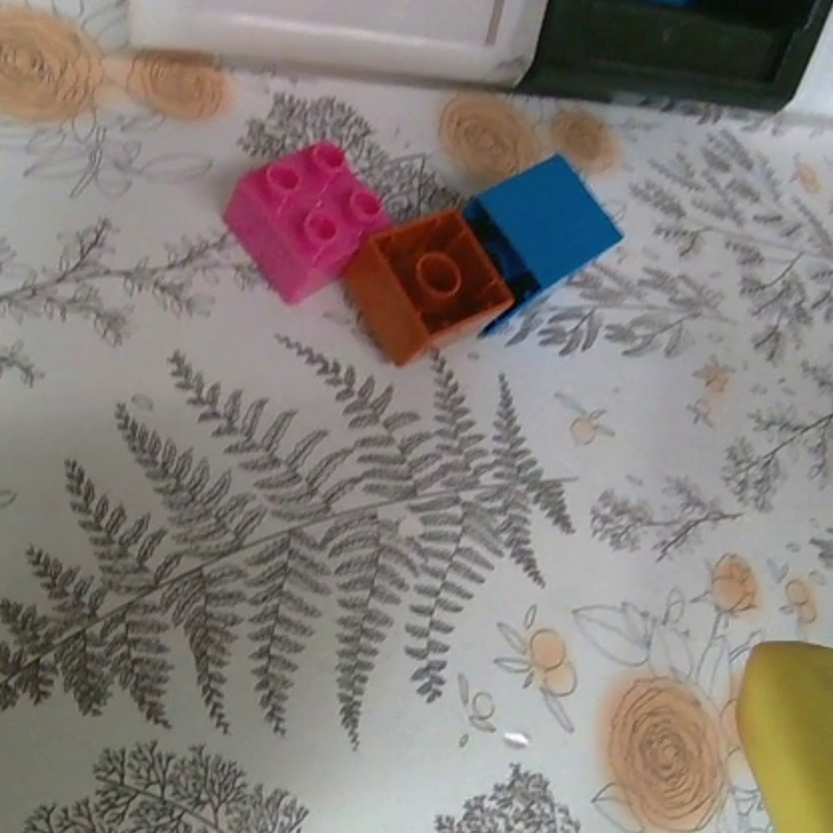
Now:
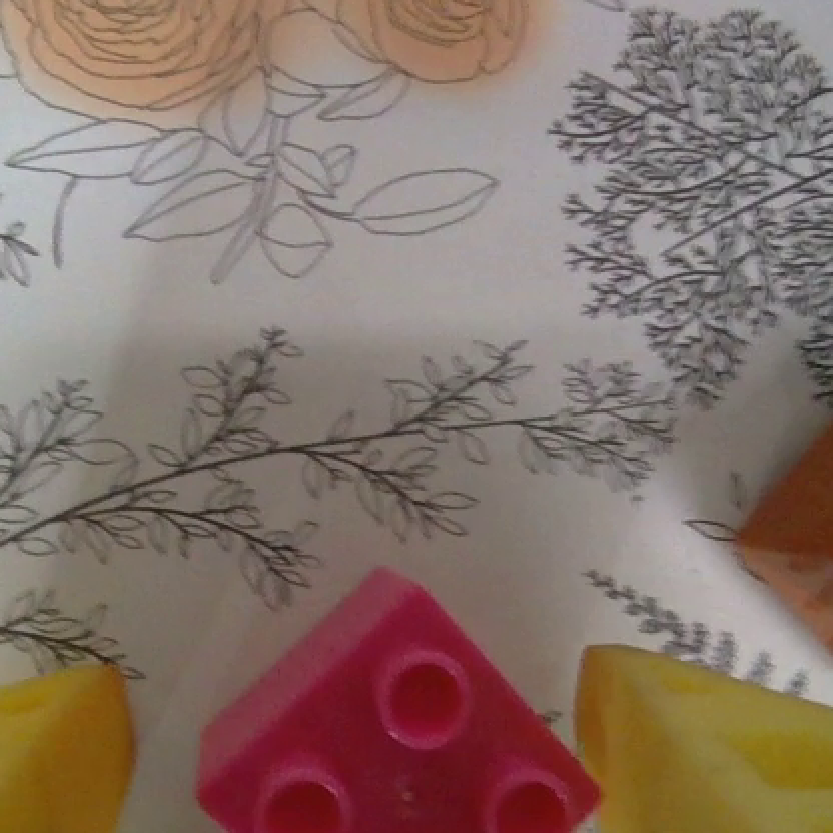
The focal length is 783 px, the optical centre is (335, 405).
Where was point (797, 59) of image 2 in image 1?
[356, 118]
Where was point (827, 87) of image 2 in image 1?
[371, 130]
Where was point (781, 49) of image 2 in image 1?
[348, 114]
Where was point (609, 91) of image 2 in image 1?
[265, 126]
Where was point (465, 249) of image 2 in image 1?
[199, 189]
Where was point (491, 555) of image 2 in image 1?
[224, 325]
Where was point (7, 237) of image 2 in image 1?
out of view
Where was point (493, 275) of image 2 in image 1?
[214, 201]
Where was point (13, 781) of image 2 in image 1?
on the gripper
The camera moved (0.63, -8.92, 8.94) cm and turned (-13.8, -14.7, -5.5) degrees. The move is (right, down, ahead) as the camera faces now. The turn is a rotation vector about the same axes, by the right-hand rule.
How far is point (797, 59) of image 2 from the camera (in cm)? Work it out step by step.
Same point in image 1: (356, 118)
Lens distortion: small
Without the rotation = (356, 118) rotated by (13.8, 14.7, 5.5) degrees = (625, -129)
Shift in y = -129 - 59 = -188 px
Pixels from centre = -129 - 405 = -534 px
Depth = (focal length × move down - pixels from centre × move ahead) / shift = (783 × (-8.92) - (-534) × 8.94) / (-188) = (-6984.36 - (-4773.96)) / (-188) = -2210.4 / (-188) = 11.8 cm
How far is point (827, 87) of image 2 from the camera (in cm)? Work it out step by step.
Same point in image 1: (371, 130)
Lens distortion: small
Without the rotation = (371, 130) rotated by (13.8, 14.7, 5.5) degrees = (641, -114)
Shift in y = -114 - 87 = -201 px
Pixels from centre = -114 - 405 = -519 px
Depth = (focal length × move down - pixels from centre × move ahead) / shift = (783 × (-8.92) - (-519) × 8.94) / (-201) = (-6984.36 - (-4639.86)) / (-201) = -2344.5 / (-201) = 11.7 cm
